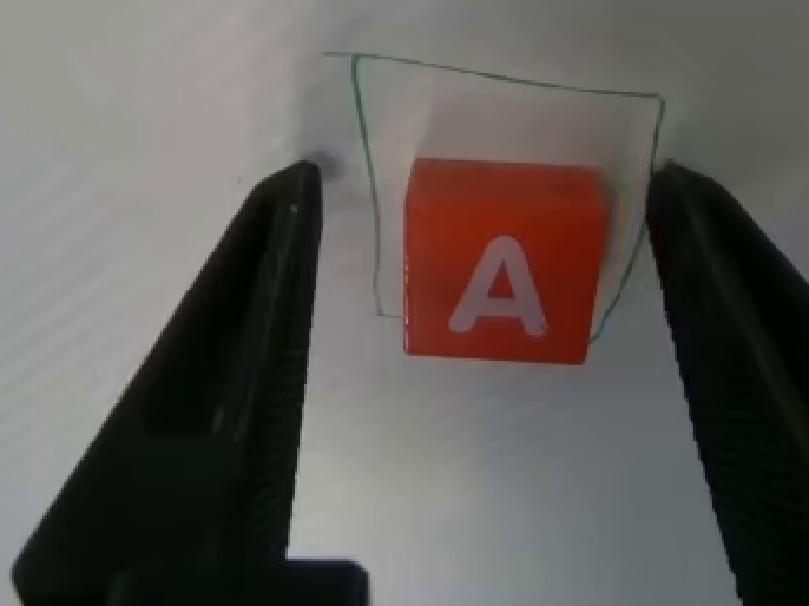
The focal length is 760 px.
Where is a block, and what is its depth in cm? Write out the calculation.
Location: (508, 220)
Endpoints: (497, 360), (509, 164)
Span in pixels = sqrt((509 - 497)^2 + (360 - 164)^2) = 196 px
True span ≈ 3.1 cm
Depth = focal length * true span / span in pixels = 760 * 3.1 / 196 = 12.0 cm
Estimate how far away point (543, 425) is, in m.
0.145
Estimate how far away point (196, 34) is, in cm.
11.4
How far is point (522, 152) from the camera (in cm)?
11.9
